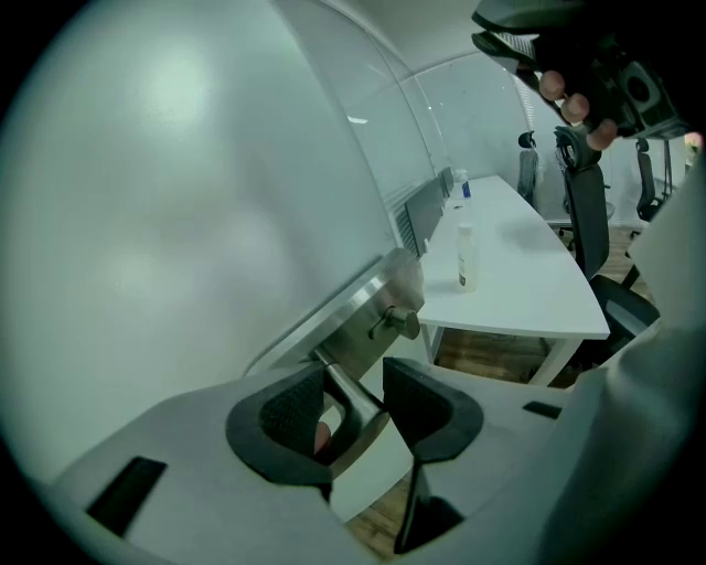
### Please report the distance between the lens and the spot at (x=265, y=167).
Looks like 181 mm.

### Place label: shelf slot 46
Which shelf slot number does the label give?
The label gives shelf slot 46.

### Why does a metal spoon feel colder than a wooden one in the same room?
Metal conducts heat away from your hand faster than wood does, so it feels colder even at the same temperature.

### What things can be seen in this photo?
There is a gripper, a metal door handle, a white table, bottles, monitors, black chairs, and a hand holding a black device.

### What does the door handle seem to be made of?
Brushed metal, probably steel.

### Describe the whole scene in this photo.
A gripper with black padded jaws is at a metal door handle in what looks like an office. Beyond it is a long white table with a few items on it, with dark chairs alongside. A hand holding a black device shows at the upper right.

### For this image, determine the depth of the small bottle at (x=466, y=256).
About 360 mm from the camera.

